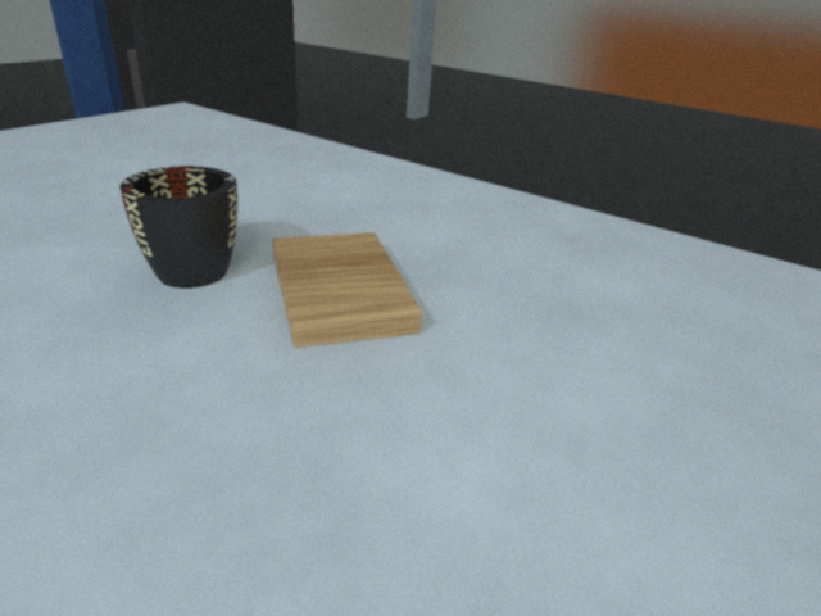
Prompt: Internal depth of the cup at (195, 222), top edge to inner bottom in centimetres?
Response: 3.9

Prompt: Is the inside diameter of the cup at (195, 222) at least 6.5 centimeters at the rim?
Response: nope

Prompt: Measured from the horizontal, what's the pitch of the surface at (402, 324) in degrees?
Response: 90

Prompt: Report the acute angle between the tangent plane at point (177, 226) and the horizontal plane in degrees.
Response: 85

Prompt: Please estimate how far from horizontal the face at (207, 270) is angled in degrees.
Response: 73

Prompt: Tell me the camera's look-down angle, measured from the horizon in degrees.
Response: 31

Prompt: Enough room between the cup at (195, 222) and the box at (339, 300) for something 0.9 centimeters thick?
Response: yep

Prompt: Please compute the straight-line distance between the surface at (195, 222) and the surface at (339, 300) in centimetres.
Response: 6.6

